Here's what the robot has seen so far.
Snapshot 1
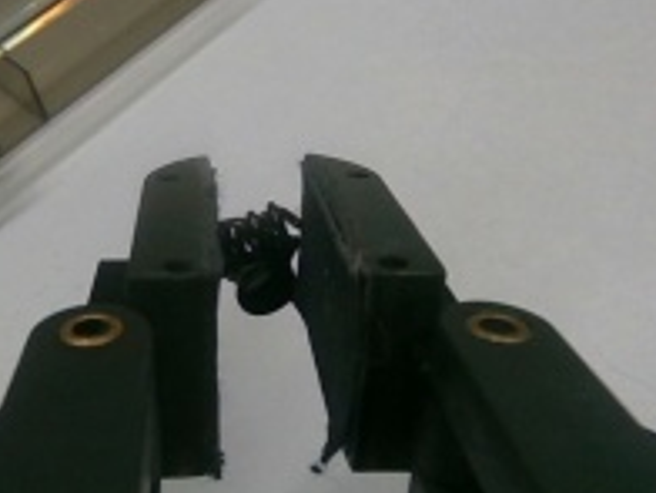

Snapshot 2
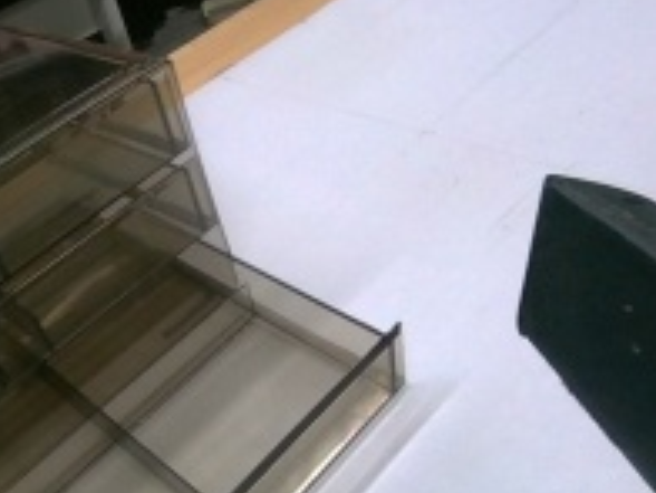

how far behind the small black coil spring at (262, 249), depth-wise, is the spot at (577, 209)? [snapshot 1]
Just about 7.4 centimeters.
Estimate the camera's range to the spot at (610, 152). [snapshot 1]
Looks like 18.9 centimeters.
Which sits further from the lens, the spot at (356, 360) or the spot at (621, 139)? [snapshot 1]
The spot at (621, 139) is the more distant one.
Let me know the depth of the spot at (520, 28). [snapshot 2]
I'd say 43.0 centimeters.
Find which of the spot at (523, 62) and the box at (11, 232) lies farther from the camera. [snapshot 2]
Farther: the spot at (523, 62)
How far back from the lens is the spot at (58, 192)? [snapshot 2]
The spot at (58, 192) sits about 22.0 centimeters away.
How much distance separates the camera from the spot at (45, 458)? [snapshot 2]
It's about 24.2 centimeters away.
